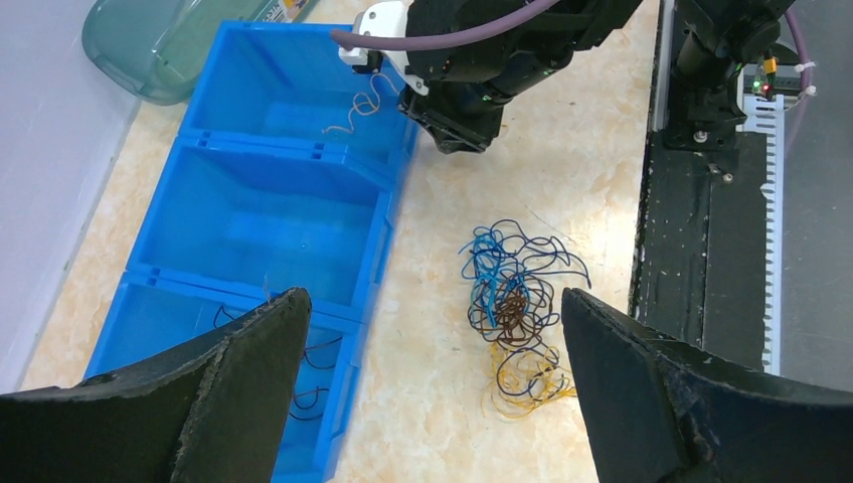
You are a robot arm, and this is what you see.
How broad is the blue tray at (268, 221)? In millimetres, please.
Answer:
150
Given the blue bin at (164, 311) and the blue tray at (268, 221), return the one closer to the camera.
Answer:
blue bin
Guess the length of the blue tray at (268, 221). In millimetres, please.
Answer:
251
